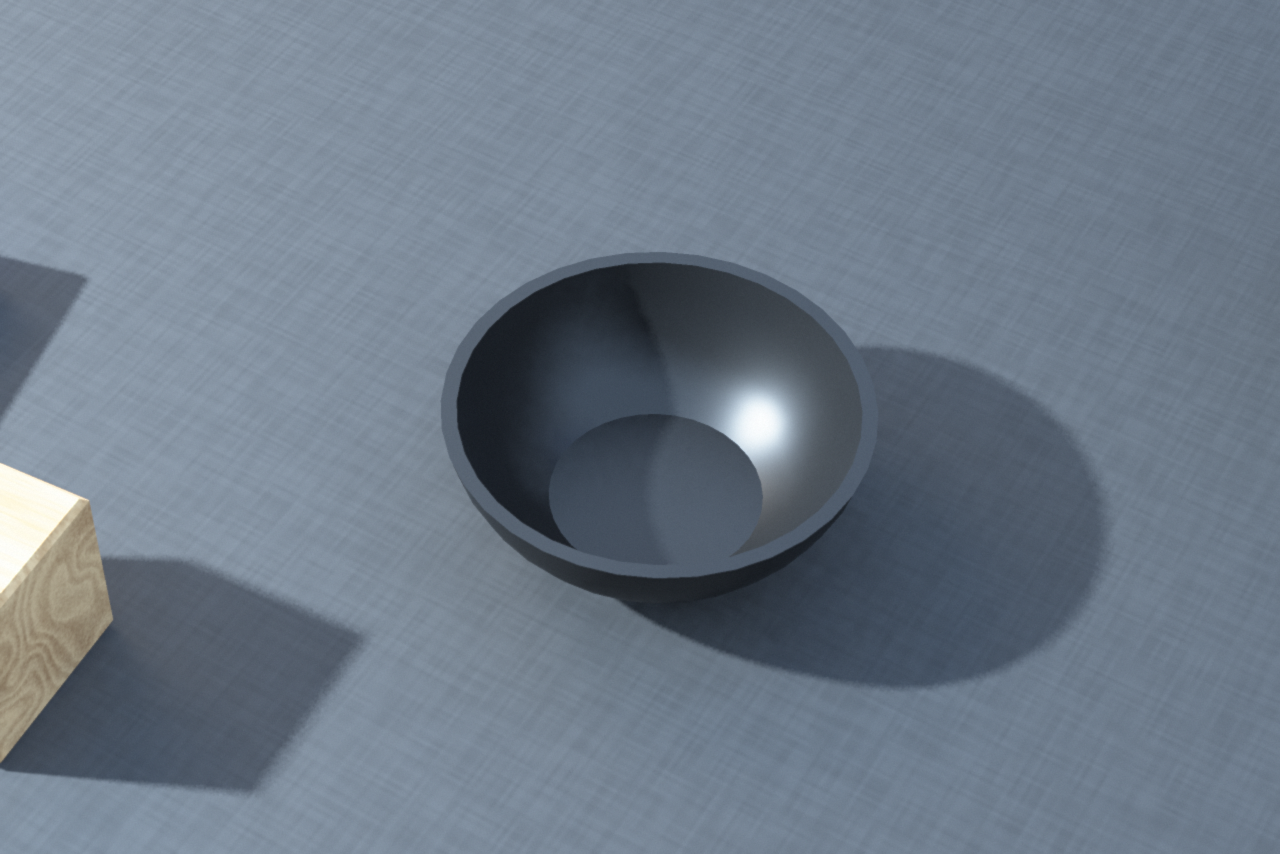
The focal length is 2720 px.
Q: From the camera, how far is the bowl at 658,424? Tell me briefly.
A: 21.6 inches, roughly.
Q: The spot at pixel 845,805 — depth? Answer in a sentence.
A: The camera is 19.5 inches from the spot at pixel 845,805.
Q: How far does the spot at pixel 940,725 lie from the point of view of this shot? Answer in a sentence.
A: The spot at pixel 940,725 sits about 19.9 inches away.
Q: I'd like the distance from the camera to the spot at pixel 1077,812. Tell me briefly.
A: 19.5 inches, roughly.
